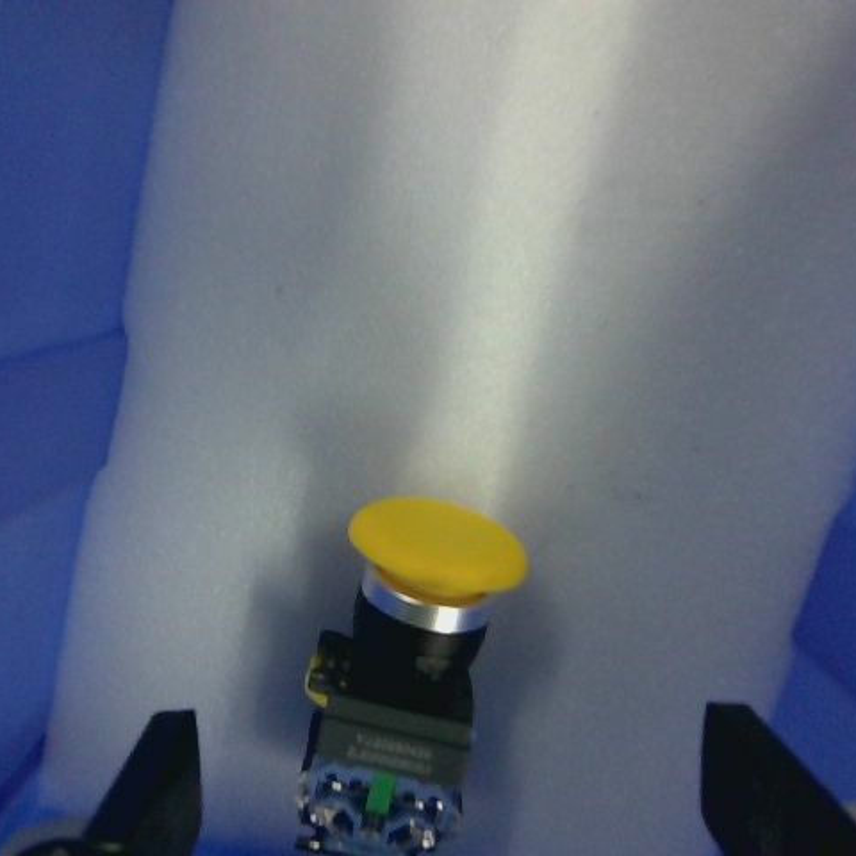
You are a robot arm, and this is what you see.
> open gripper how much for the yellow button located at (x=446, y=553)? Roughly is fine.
Roughly 4cm.
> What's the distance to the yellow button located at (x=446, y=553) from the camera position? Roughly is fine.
19cm from the camera.
